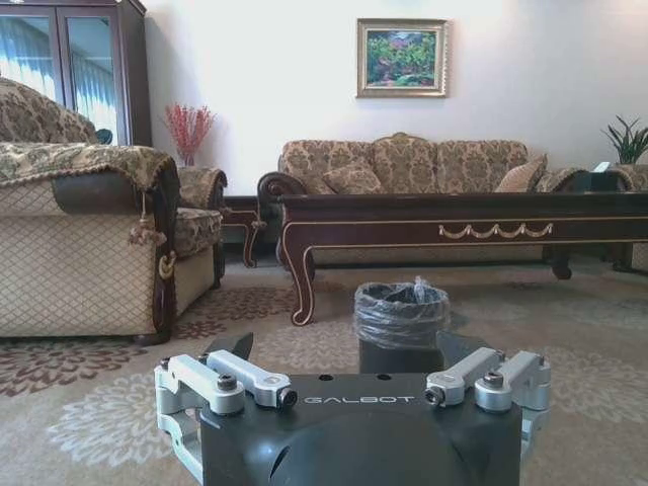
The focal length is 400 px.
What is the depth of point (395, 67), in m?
3.441
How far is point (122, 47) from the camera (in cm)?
295.3
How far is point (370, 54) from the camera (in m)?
3.418
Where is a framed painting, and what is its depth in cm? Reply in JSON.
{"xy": [401, 51], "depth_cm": 342.1}
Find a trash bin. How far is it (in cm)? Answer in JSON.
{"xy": [399, 318], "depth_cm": 89.9}
